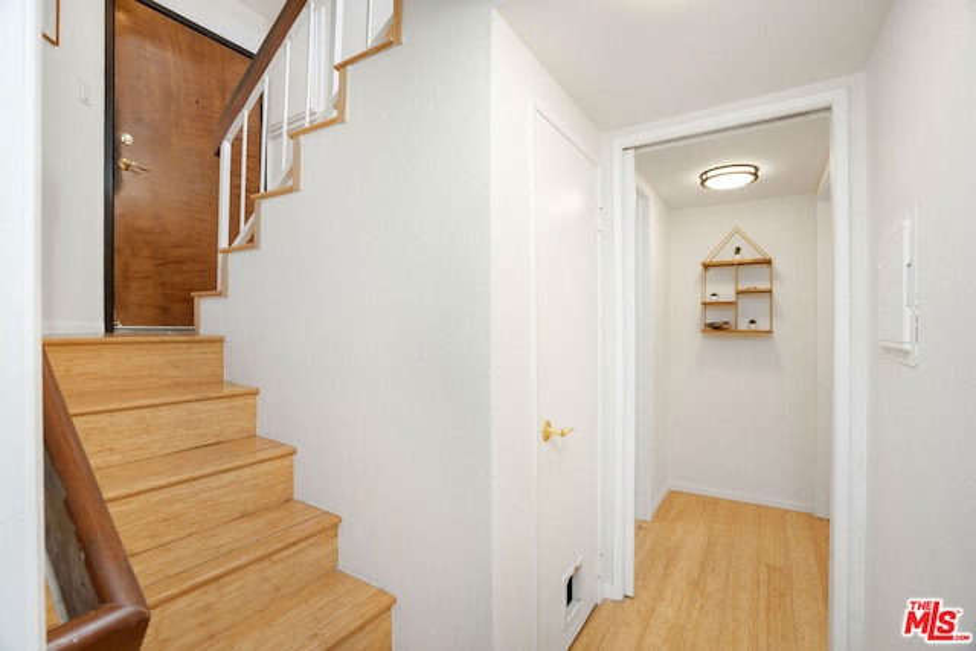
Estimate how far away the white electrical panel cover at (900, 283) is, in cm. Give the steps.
Opposite edges: (906, 218), (905, 365)
Real size ~ 40.5 cm
Size in pixels = sqrt((906 - 905)**2 + (365 - 218)**2) = 147 px
Focal length ~ 430 px
Depth = focal length * real size / size in pixels = 430 * 40.5 / 147 = 118.5 cm
